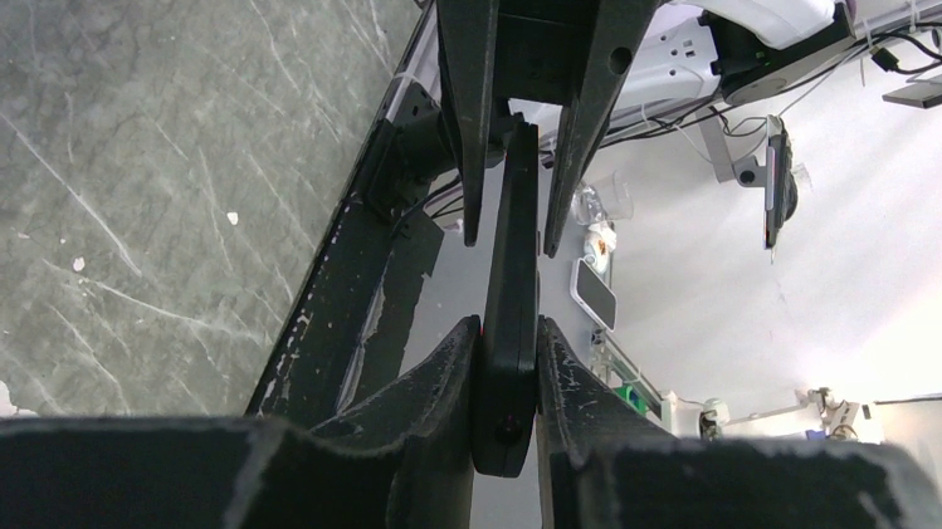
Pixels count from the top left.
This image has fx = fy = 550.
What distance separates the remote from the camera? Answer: 12.4 cm
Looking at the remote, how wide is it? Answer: 1.2 cm
